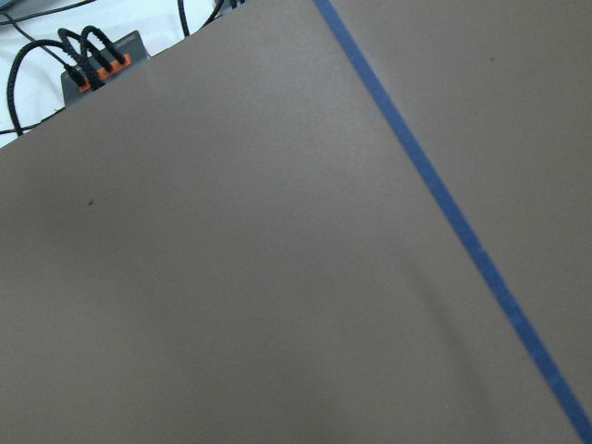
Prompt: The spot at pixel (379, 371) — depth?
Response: 26.0 cm

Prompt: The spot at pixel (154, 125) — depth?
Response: 31.5 cm

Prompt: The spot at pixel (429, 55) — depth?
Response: 29.5 cm

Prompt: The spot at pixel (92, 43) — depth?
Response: 39.6 cm

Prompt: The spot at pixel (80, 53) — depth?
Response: 37.3 cm

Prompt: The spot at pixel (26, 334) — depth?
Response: 29.6 cm

